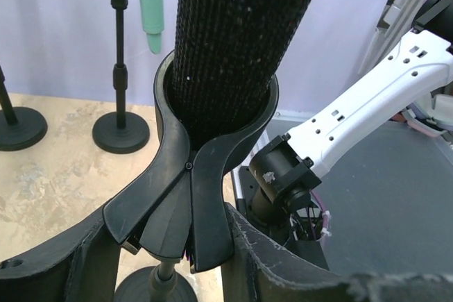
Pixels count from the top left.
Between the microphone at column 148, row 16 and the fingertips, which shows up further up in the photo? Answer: The microphone at column 148, row 16
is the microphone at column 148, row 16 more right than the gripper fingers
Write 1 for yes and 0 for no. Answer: 0
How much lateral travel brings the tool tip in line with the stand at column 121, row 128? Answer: 11.9 cm to the left
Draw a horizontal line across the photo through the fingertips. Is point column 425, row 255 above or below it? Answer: Below
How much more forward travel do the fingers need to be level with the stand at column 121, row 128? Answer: Approximately 34.5 cm
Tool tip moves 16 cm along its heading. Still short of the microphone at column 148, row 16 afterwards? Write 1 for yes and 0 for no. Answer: 1
